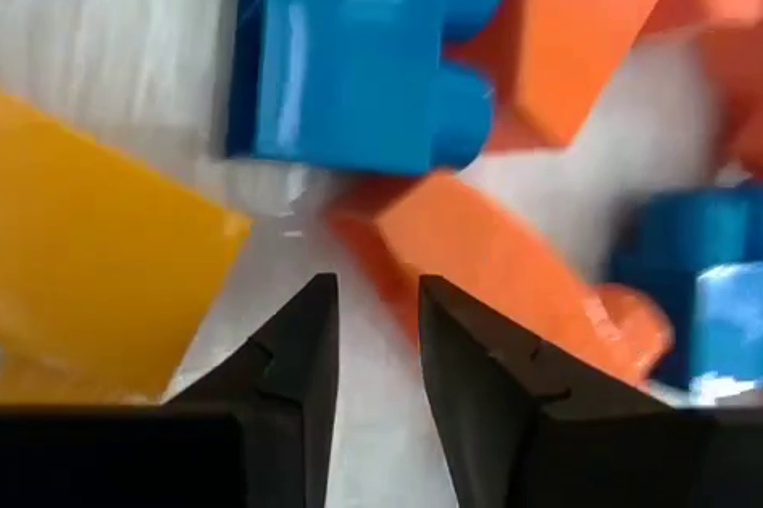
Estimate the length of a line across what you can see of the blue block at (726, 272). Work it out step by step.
Actual span ≈ 5.9 cm
Opposite edges: (726, 189), (726, 379)
Span in pixels = 379 - 189 = 190 px
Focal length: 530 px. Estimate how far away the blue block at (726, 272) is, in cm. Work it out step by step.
Distance = focal length * actual span / span in pixels = 530 * 5.9 / 190 = 16.5 cm
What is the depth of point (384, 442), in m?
0.149
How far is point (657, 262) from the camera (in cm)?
16.5
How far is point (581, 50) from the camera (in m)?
0.128
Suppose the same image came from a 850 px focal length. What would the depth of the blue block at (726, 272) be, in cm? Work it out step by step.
Distance = focal length * actual span / span in pixels = 850 * 5.9 / 190 = 26.4 cm
